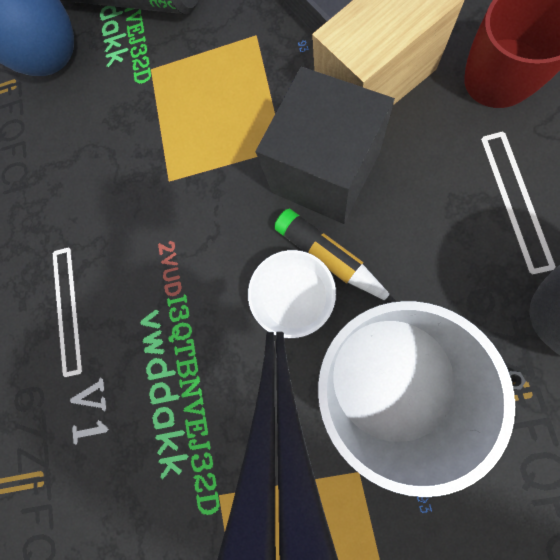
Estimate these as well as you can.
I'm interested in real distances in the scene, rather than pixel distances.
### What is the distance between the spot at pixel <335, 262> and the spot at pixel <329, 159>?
6 centimeters

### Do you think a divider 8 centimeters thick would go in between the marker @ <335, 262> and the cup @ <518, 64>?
yep

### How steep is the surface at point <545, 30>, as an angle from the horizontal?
84 degrees

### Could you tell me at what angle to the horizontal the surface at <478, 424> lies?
86 degrees

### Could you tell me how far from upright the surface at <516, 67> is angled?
0 degrees

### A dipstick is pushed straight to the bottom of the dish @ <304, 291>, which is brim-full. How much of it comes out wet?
2 centimeters

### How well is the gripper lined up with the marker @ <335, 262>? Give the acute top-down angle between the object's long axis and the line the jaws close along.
40 degrees

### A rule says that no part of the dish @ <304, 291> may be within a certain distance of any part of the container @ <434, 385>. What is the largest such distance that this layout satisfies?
1 centimeter

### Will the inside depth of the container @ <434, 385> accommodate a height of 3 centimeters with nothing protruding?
yep

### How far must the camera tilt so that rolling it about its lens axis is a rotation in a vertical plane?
78 degrees

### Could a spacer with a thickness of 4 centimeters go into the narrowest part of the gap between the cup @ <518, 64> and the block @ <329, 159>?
yep

